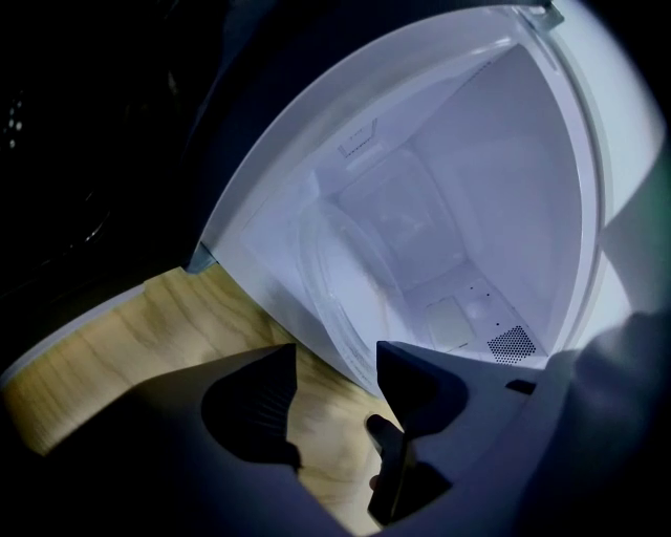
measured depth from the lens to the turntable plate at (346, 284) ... 16.0 cm.
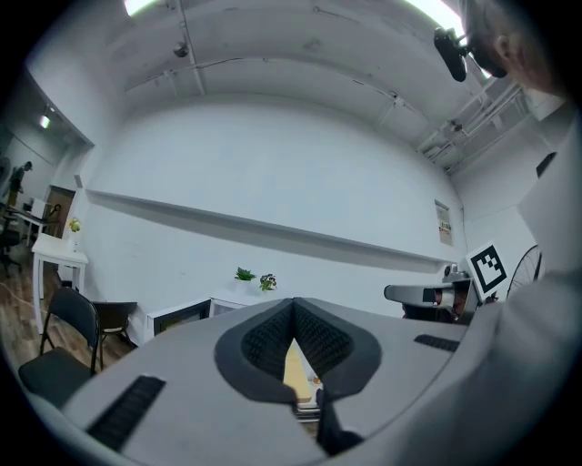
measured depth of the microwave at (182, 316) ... 40.3 cm.
